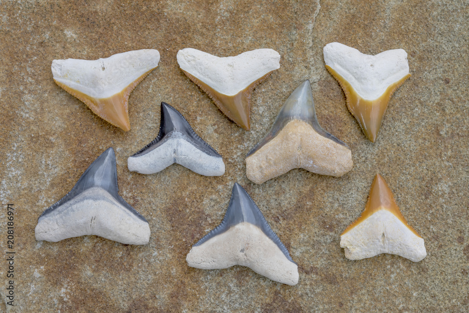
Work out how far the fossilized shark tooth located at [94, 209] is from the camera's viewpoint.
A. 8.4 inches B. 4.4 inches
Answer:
B.
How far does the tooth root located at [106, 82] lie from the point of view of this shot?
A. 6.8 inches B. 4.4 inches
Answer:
B.
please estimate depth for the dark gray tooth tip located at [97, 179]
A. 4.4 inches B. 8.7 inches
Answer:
A.
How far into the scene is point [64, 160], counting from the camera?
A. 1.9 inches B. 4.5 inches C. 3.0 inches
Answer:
B.
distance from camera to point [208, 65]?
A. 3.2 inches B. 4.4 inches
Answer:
B.
